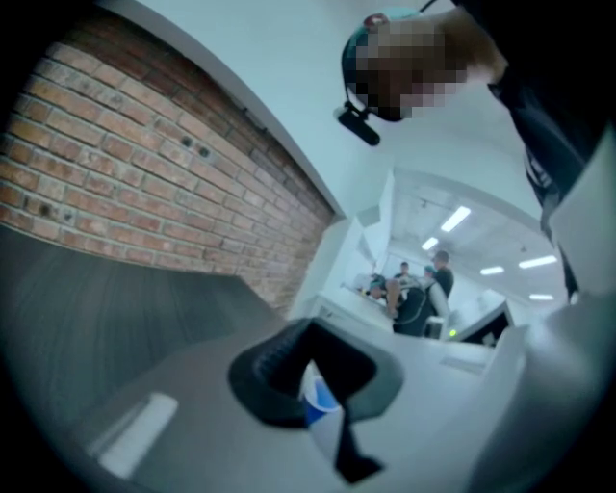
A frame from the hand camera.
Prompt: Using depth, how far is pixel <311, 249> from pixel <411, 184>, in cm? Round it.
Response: 267 cm

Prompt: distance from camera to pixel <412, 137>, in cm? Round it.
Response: 113 cm

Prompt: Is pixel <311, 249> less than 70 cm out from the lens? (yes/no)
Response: no

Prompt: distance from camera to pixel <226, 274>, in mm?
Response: 617 mm

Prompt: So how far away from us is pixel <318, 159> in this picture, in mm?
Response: 653 mm

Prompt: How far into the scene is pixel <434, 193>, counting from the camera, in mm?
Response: 2242 mm

